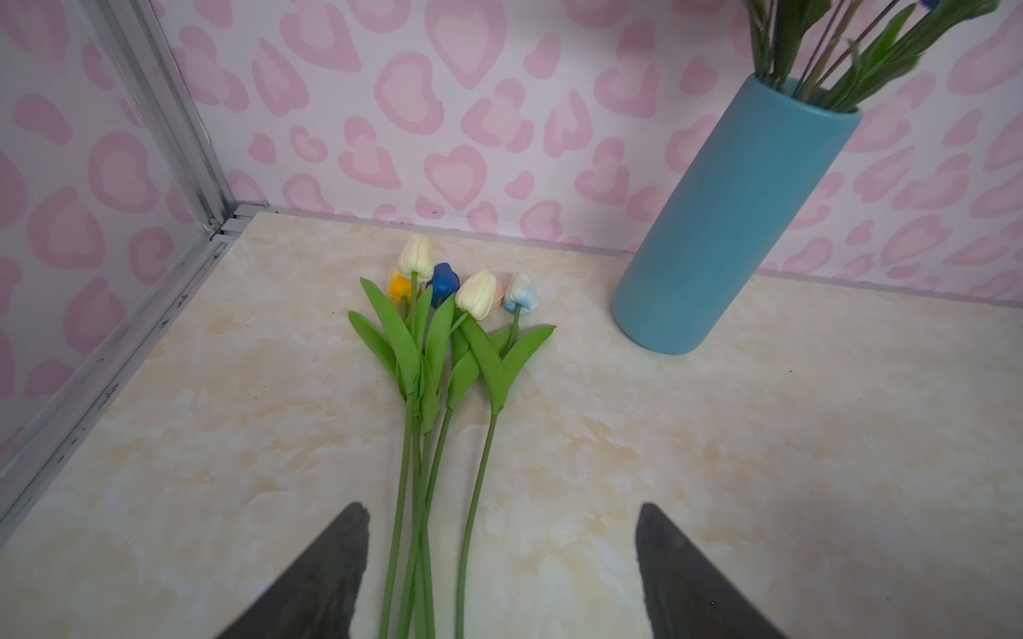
Laying a cloth over one half of the frame, left or right, which half leaves the blue vase uncovered?

Left.

If a pan meant to centre the blue vase went the wrong way, which edge of the view would the blue vase drift toward, right or left?

Right.

